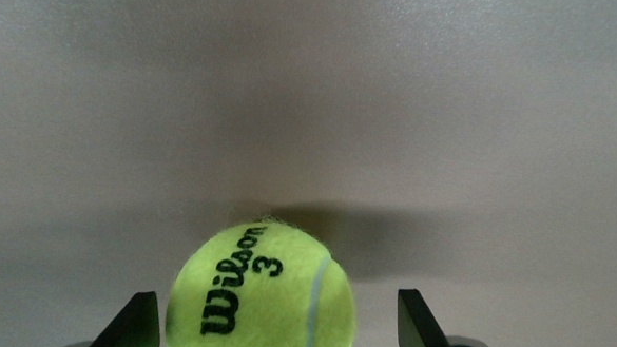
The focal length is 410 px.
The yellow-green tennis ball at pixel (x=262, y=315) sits 4.1 cm from the gripper's fingertips.
